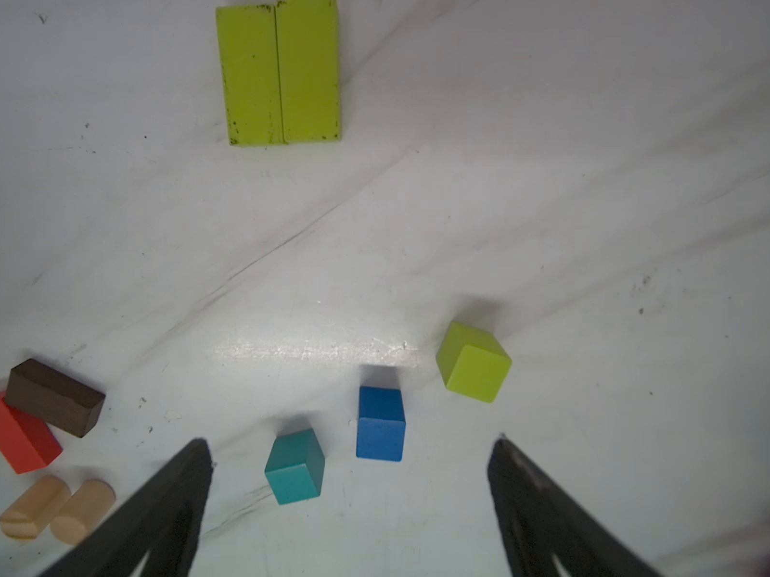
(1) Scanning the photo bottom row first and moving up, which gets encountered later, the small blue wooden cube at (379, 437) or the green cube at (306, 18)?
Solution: the green cube
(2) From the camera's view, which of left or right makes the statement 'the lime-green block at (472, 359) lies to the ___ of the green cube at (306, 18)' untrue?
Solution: left
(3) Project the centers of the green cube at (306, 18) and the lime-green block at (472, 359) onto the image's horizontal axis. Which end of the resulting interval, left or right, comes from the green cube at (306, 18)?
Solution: left
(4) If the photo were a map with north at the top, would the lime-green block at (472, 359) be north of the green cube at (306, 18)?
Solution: no
